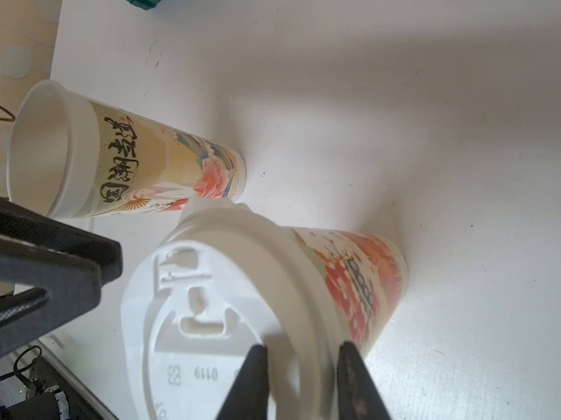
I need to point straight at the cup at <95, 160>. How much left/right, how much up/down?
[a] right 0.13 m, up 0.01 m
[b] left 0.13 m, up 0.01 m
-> b
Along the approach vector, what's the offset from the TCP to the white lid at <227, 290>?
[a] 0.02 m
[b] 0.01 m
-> a
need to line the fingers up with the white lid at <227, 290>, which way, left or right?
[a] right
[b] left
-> b
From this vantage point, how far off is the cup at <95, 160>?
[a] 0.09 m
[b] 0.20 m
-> b
